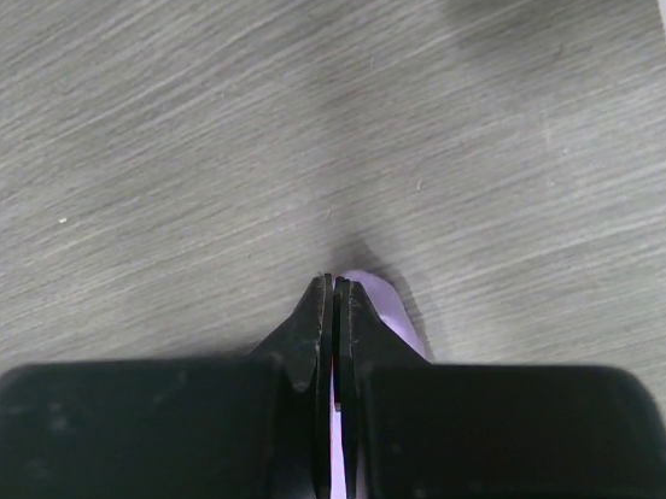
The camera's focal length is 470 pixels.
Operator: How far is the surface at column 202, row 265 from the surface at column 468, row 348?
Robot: ~12.4 cm
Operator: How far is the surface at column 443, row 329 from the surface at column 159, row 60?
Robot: ~16.0 cm
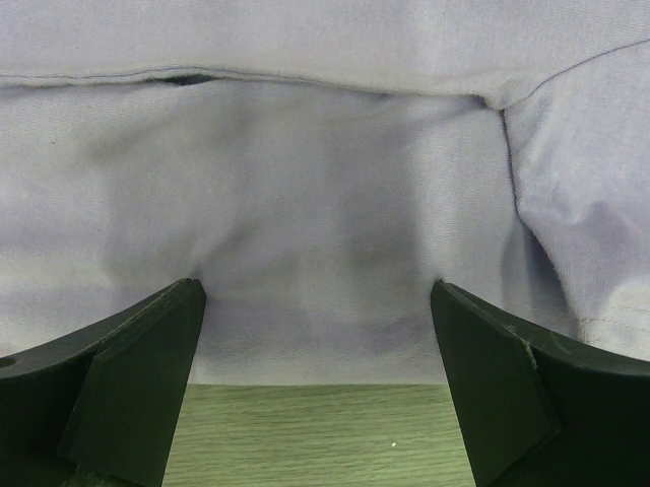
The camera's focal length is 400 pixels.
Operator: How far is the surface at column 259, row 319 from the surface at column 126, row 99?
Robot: ~8.9 cm
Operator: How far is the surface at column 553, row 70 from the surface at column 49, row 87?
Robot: ~16.9 cm
